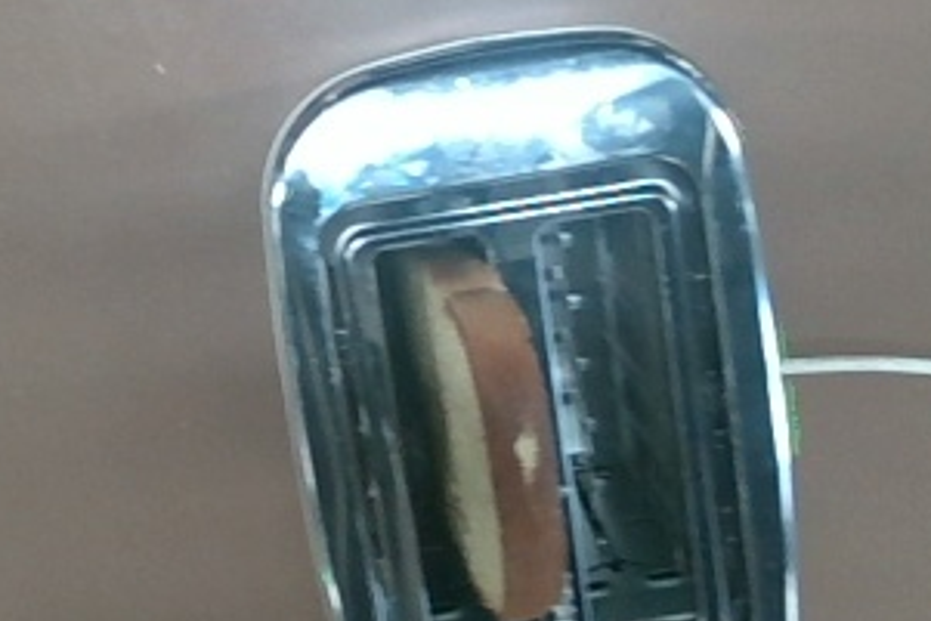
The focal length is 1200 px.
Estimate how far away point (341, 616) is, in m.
0.396
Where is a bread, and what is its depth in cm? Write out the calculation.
Location: (468, 322)
Edge pixels: (455, 250), (532, 619)
Apparent size = sqrt((532 - 455)^2 + (619 - 250)^2) = 377 px
Actual size ≈ 11.2 cm
Depth = focal length * actual size / apparent size = 1200 * 11.2 / 377 = 35.6 cm
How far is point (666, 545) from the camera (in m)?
0.419
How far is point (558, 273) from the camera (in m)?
0.391
